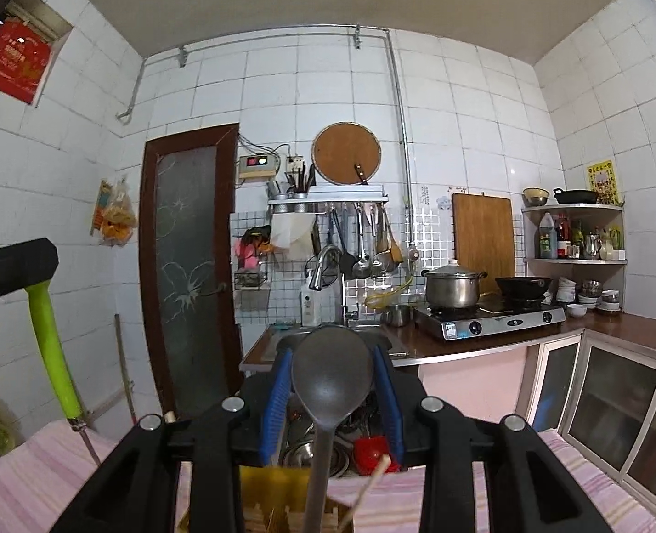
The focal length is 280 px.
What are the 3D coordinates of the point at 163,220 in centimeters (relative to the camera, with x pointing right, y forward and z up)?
(-97.3, 146.1, 27.9)

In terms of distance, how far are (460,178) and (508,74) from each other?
1161 mm

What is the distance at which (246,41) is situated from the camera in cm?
141.3

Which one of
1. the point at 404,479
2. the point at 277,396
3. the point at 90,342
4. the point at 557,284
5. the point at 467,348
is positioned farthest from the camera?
the point at 557,284

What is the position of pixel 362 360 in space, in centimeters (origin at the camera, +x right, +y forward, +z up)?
(1.5, 11.8, -4.1)

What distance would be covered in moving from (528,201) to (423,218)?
789 mm

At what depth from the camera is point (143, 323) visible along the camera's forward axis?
146.7 cm

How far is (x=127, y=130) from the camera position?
140.9cm

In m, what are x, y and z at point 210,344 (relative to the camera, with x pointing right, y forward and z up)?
(-0.676, 1.488, -0.445)

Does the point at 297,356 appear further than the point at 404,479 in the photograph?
No

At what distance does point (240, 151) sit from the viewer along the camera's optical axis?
1.437m

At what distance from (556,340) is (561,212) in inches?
34.37

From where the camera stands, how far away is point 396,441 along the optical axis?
0.212 feet

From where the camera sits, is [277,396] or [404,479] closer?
[277,396]

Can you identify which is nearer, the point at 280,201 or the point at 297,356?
the point at 297,356

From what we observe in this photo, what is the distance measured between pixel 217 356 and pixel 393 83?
1.939m

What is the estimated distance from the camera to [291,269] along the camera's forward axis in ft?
4.754

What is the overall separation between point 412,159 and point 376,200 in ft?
1.167

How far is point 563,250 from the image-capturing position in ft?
4.147

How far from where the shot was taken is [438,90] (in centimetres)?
145.5

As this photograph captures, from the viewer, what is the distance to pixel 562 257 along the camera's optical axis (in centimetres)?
125.4

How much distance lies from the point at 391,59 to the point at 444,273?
4.584ft

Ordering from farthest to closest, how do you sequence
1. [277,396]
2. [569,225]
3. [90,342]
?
[569,225] → [90,342] → [277,396]
